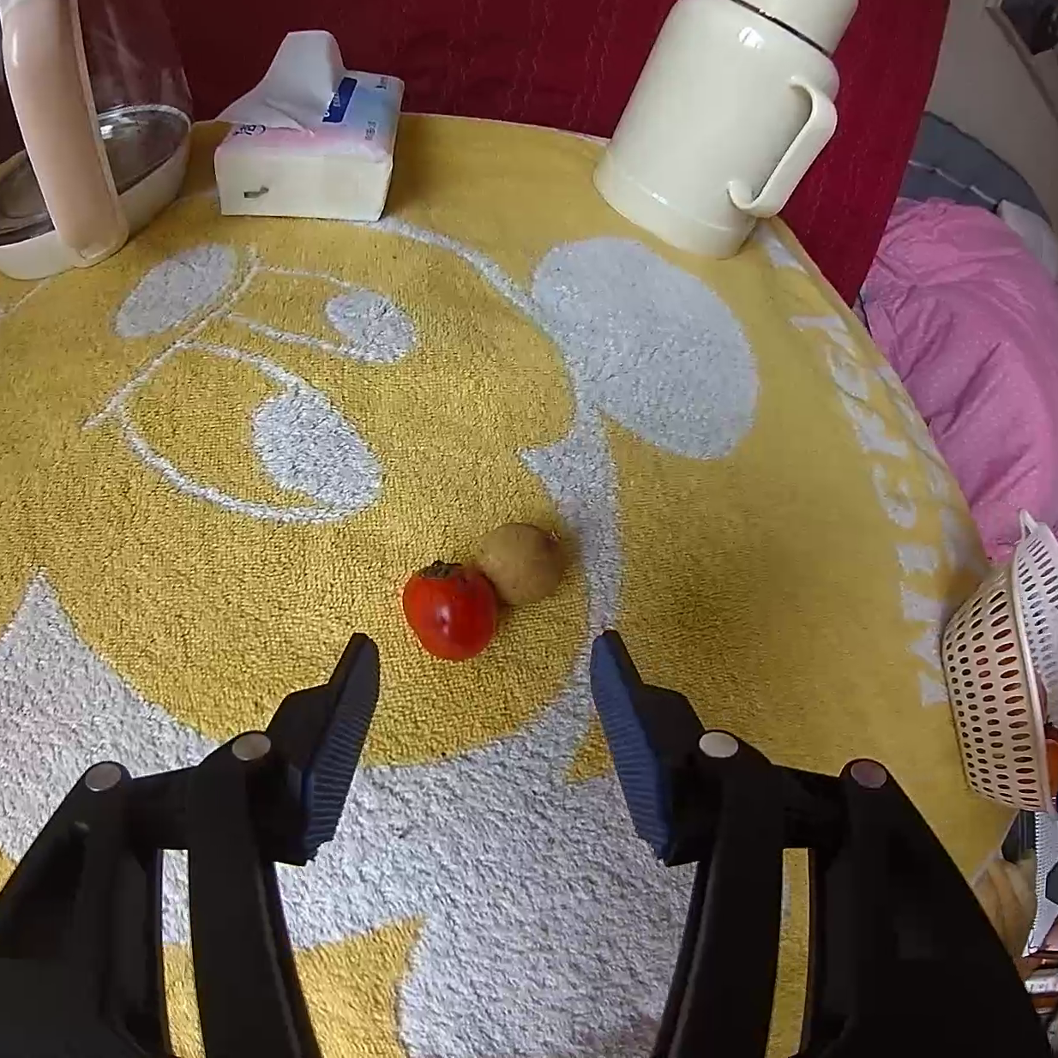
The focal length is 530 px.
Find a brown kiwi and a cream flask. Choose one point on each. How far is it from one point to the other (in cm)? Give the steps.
Brown kiwi: at (520, 563), depth: about 16.0 cm
Cream flask: at (730, 107), depth: about 22.1 cm
Difference in the image plane: about 29.0 cm
Depth difference = 22.1 - 16.0 = 6.1 cm
Straight-line distance = sqrt(difference in the image plane^2 + depth difference^2) = sqrt(29.0^2 + 6.1^2) = 29.6 cm
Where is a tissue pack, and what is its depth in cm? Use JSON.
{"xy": [309, 150], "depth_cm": 20.7}
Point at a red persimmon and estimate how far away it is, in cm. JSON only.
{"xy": [450, 610], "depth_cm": 14.8}
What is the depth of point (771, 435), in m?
0.247
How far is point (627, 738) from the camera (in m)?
0.091
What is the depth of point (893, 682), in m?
0.199
